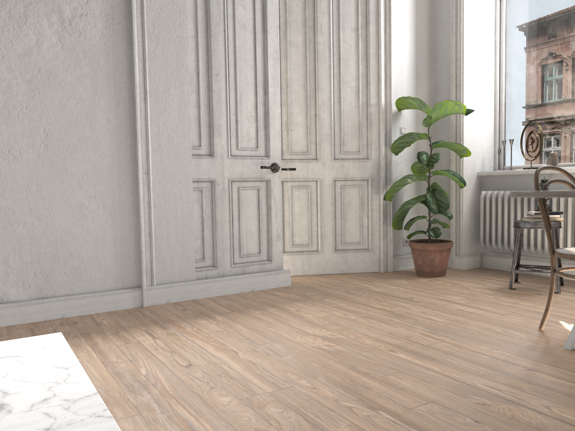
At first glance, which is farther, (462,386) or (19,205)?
(19,205)

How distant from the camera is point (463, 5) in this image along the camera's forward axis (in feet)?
15.3

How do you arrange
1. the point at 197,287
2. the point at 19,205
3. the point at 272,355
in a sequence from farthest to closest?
the point at 197,287 > the point at 19,205 > the point at 272,355

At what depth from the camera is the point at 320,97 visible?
4557 millimetres

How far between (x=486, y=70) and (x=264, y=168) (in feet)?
8.34

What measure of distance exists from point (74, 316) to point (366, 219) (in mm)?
2663

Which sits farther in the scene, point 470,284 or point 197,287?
point 470,284

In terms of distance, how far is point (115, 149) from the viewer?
11.2 ft

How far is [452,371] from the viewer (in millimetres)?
2182

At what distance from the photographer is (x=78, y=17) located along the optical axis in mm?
3241

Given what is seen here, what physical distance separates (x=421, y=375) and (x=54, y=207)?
2.46 meters

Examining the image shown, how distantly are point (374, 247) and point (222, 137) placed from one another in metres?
1.83

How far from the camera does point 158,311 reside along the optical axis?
336 centimetres

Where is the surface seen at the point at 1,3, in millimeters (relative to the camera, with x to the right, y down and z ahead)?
(-1730, -1311, 3010)

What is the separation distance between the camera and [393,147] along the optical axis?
4.58 metres

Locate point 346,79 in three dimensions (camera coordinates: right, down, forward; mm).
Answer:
(543, -1294, 4607)

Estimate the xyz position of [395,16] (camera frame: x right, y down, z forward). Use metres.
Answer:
(1.01, -1.91, 4.69)

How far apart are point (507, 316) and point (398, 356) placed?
1.08 m

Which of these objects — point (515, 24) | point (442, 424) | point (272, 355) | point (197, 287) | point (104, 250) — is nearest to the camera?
point (442, 424)

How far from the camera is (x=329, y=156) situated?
4.60m

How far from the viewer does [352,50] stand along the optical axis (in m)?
4.60

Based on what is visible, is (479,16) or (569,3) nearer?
(569,3)

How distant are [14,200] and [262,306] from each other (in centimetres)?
172
